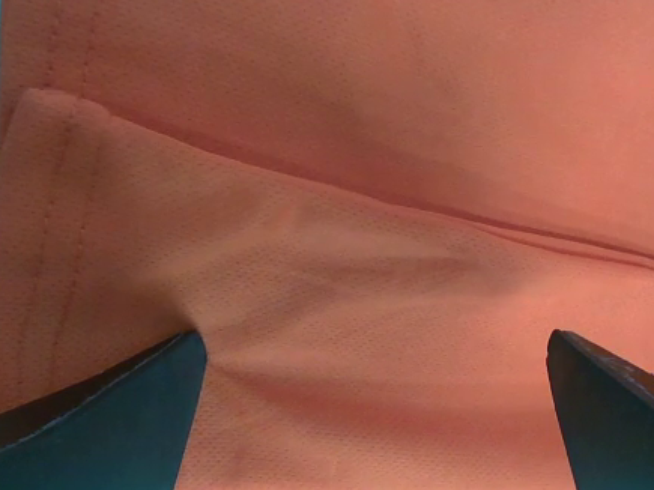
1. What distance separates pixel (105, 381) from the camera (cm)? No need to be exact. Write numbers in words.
Eleven centimetres
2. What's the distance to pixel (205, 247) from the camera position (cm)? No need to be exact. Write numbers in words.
Fourteen centimetres
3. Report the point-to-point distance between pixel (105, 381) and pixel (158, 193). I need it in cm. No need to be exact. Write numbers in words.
Four centimetres
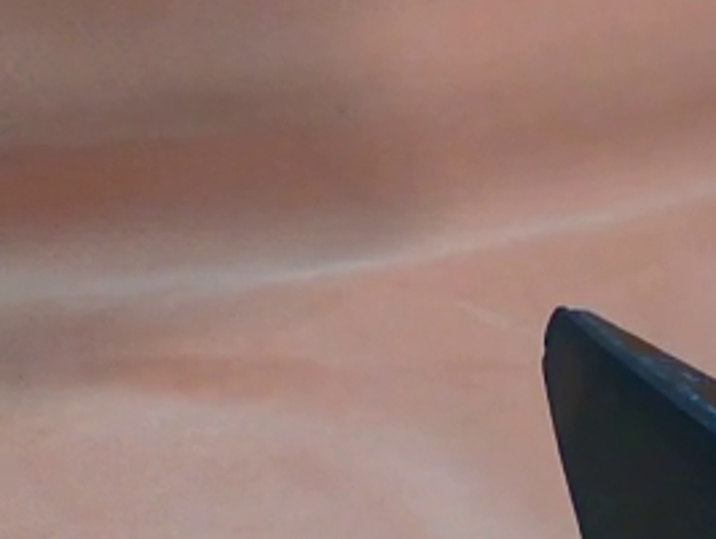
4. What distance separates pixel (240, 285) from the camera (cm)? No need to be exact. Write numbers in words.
Seventeen centimetres
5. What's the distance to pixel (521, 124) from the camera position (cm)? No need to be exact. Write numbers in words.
Nineteen centimetres
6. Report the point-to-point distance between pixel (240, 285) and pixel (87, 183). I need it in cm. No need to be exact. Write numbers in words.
Three centimetres
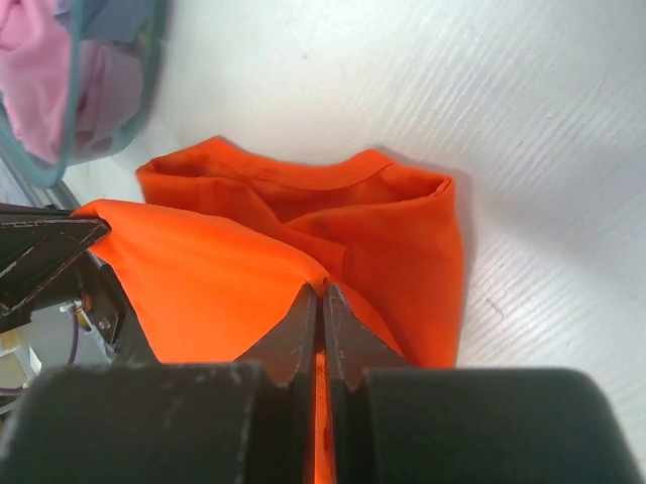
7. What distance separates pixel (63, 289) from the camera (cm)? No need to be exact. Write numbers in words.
Forty-seven centimetres
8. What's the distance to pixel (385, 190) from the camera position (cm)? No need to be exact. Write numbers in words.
Twenty-one centimetres
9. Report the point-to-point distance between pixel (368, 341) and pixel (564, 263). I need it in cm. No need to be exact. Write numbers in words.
Twelve centimetres
